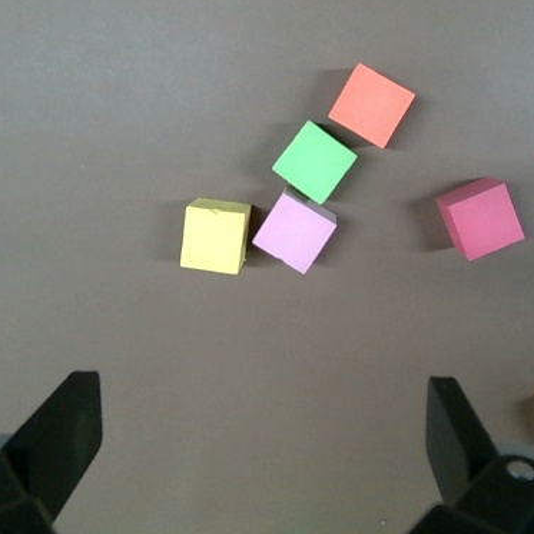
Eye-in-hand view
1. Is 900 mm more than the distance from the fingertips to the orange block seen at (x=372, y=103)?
Yes
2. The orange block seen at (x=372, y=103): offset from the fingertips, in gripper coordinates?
Right 80 mm; up 118 mm; forward 377 mm
